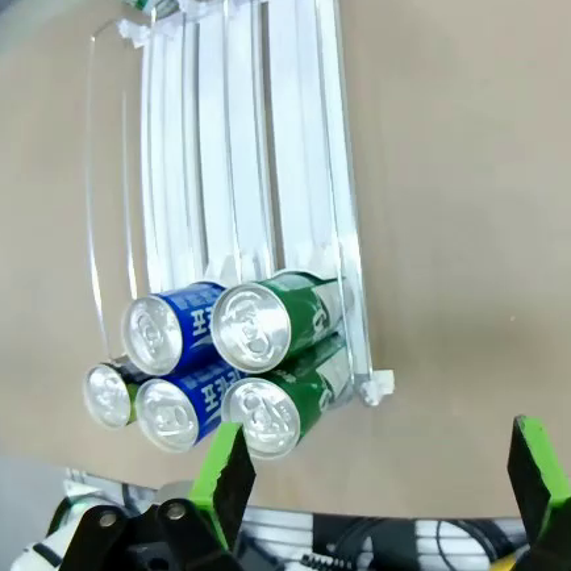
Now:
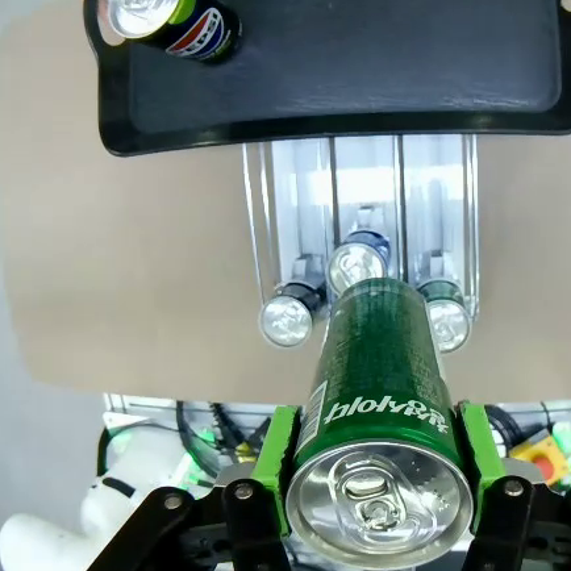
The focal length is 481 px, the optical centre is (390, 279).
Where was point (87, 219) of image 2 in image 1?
[8, 277]
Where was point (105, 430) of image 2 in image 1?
[66, 498]
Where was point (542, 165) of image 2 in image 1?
[469, 178]
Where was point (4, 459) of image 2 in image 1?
[31, 516]
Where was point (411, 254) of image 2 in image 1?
hidden
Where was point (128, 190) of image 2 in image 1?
[35, 246]
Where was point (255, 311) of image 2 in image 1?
hidden
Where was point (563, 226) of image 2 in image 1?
[510, 266]
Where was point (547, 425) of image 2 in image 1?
hidden
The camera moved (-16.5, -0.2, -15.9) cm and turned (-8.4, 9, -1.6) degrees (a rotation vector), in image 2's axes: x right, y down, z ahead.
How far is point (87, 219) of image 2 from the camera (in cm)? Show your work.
Same point in image 1: (8, 277)
Lens distortion: too large to triangulate
Depth by eye ≈ 56.3 cm
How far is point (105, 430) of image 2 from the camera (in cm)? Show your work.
Same point in image 1: (66, 498)
Lens distortion: too large to triangulate
Depth by eye ≈ 79.4 cm
